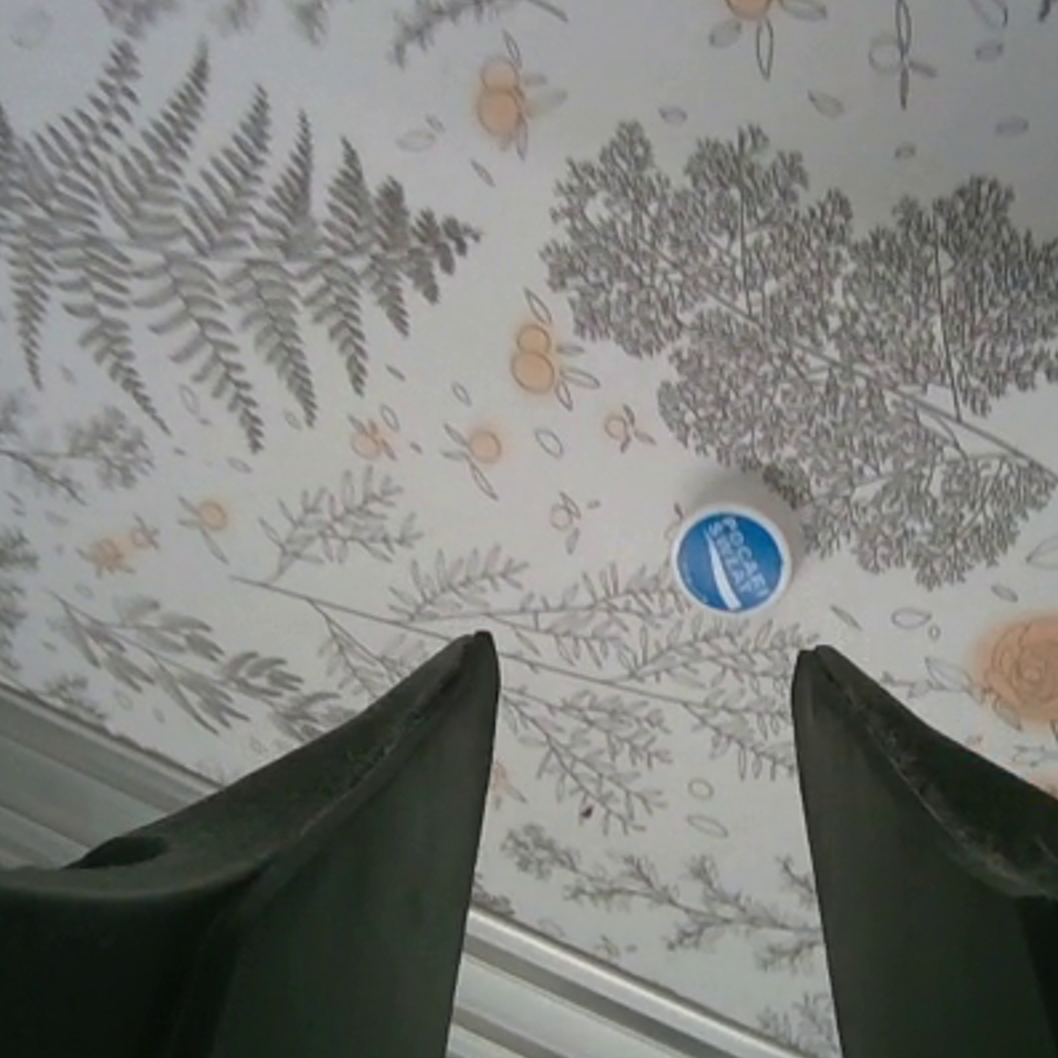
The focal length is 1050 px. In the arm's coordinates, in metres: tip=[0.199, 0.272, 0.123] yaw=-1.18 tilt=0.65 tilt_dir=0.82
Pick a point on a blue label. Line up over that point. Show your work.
Blue label: at (731, 566)
Where the gripper would land: (783, 481)
Error right in the picture ~ -0.008 m
Error up in the picture ~ -0.017 m
Picture right, in the arm's axes = (cos(yaw), sin(yaw)) = (cos(-1.18), sin(-1.18)) = (0.381, -0.925)
Picture up, in the arm's axes = (-sin(yaw), cos(yaw)) = (0.925, 0.381)
Move = error right * picture right + error up * picture up = -0.008 * (0.381, -0.925) + (-0.017) * (0.925, 0.381) = (-0.019, 0.001) m
Goal = tip + move = (0.199, 0.272) + (-0.019, 0.001) = (0.180, 0.273) m
Length of the move = sqrt((-0.019)**2 + 0.001**2) = 0.019 m
Lined up to begin with (within 0.02 m)? 0.019 < 0.02, so yes
